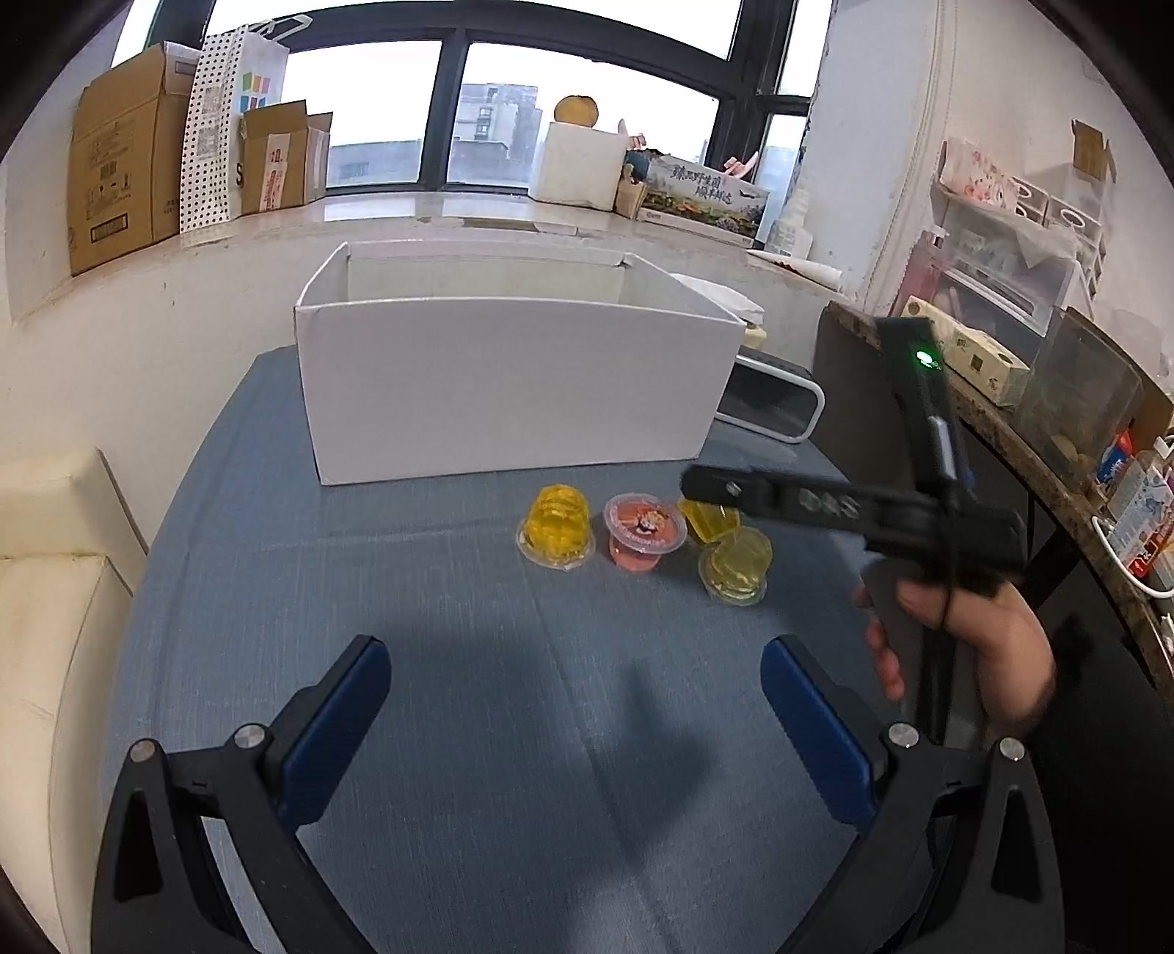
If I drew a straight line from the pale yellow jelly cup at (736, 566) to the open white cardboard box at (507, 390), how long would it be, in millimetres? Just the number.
170
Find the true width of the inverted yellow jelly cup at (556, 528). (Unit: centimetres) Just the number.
4.1
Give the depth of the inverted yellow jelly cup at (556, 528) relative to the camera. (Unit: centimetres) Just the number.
24.3
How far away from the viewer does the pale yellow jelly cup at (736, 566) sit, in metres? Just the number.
0.251
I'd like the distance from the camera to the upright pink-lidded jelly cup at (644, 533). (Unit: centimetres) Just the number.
23.9
